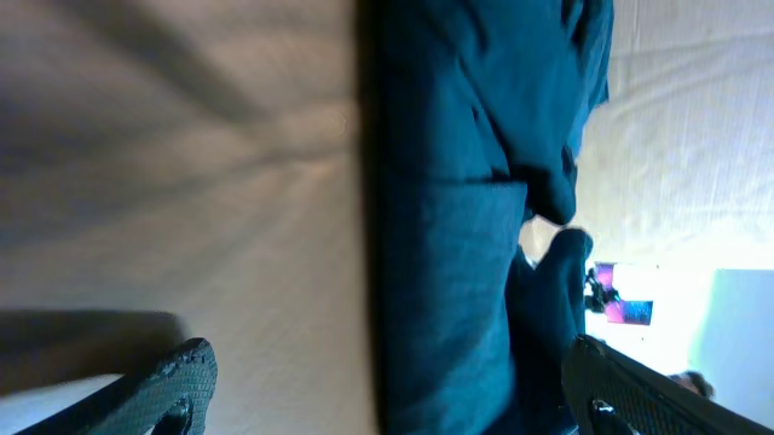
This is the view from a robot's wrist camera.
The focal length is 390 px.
Robot, how far up or down in your own frame do you need to shift to line up with the navy cloth at (492, 68)? Answer in a sentence.
Answer: It's 0.06 m up.
left/right distance from the fingertips to the navy cloth at (492, 68)
Tell me briefly.
Answer: 0.04 m right.
Would a 0.2 m advance of the TCP along its approach vector fall short of the navy cloth at (492, 68)? Write 1 for yes and 0 for no.
Answer: 0
